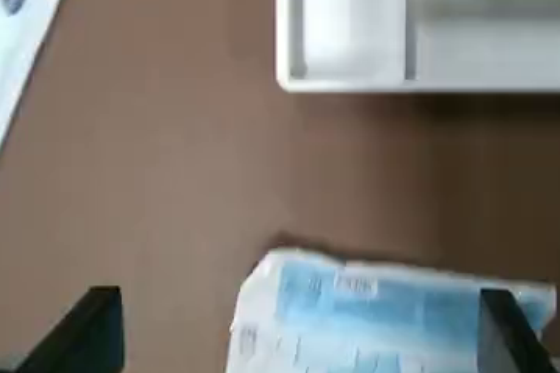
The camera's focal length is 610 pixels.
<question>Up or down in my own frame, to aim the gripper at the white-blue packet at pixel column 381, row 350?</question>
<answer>Down</answer>
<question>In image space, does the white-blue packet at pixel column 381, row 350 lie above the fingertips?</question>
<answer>No</answer>
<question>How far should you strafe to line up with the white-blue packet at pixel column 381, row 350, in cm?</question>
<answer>3.8 cm to the right</answer>
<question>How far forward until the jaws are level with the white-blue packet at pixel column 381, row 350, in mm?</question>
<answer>Approximately 288 mm</answer>
